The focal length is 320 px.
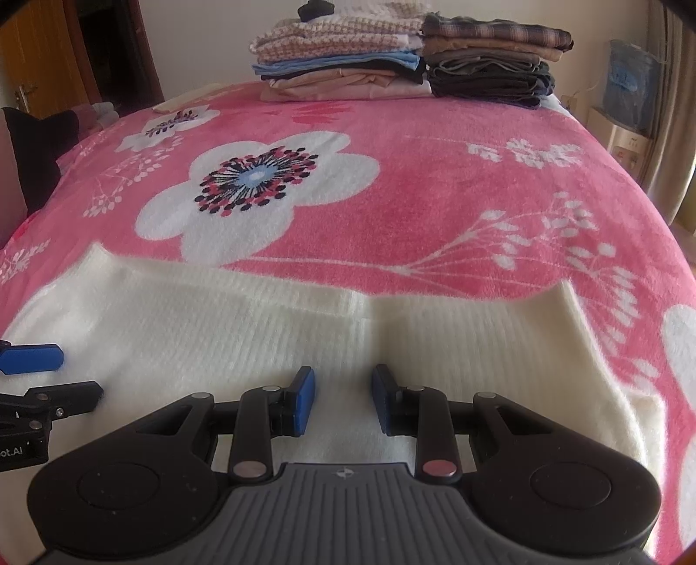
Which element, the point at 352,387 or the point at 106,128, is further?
the point at 106,128

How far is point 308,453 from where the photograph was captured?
0.12 meters

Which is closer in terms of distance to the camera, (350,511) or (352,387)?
(350,511)

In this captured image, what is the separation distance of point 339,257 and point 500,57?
0.49 meters

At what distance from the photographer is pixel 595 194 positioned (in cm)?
24.1

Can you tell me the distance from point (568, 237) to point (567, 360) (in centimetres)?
14.0

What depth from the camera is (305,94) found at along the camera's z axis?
18.70 inches

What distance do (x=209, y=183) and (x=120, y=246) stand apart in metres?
0.12

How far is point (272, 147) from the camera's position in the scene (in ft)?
1.20

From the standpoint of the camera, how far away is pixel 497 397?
0.09m

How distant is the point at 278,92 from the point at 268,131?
15.5cm

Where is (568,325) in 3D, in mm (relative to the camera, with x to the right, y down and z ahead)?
(106, 13, 127)

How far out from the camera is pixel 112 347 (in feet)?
0.55

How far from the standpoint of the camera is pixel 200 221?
0.28 m

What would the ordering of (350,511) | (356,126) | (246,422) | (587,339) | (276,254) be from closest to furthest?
(350,511)
(246,422)
(587,339)
(276,254)
(356,126)

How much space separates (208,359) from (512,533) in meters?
0.16

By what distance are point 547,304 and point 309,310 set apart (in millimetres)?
124

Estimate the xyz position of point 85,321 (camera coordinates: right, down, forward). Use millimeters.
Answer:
(-193, 17, 184)

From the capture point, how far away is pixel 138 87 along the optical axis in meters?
1.44

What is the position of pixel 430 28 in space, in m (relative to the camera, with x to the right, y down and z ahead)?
(0.134, -0.426, 0.367)

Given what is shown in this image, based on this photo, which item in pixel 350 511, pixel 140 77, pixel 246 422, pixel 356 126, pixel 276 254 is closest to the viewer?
pixel 350 511

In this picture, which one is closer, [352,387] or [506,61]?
[352,387]

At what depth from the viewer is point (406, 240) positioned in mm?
224
